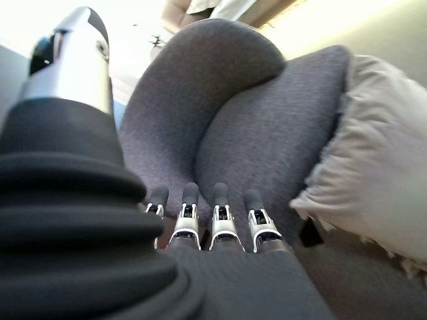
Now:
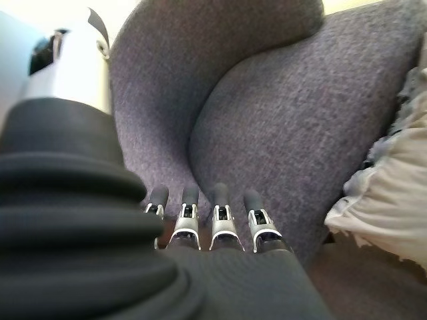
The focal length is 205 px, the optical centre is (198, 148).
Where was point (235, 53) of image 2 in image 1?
[227, 91]
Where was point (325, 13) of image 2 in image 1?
[283, 60]
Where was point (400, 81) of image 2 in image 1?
[334, 103]
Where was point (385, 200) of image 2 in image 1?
[329, 184]
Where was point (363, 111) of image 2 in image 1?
[310, 124]
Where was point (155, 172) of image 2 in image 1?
[166, 184]
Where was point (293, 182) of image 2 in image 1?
[266, 179]
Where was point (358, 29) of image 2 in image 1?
[304, 69]
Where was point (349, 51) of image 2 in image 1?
[299, 85]
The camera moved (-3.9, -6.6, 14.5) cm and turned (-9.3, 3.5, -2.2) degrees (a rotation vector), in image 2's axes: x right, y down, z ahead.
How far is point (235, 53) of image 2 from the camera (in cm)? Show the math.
Same point in image 1: (227, 91)
Lens distortion: small
With the camera's turn undone = (227, 91) rotated by (9.3, -3.5, 2.2) degrees = (219, 55)
Parallax in x = 219 - 235 = -16 px
Pixels from centre = 219 - 198 = 21 px
Depth = (focal length * move right - pixels from centre * move ahead) / parallax = (205 * (-3.9) - 21 * 14.5) / (-16) = (-799.5 - 304.5) / (-16) = -1104 / (-16) = 69.0 cm
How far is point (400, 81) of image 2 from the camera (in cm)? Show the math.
Same point in image 1: (334, 103)
Lens distortion: too large to triangulate
Depth by eye ~ 35.1 cm
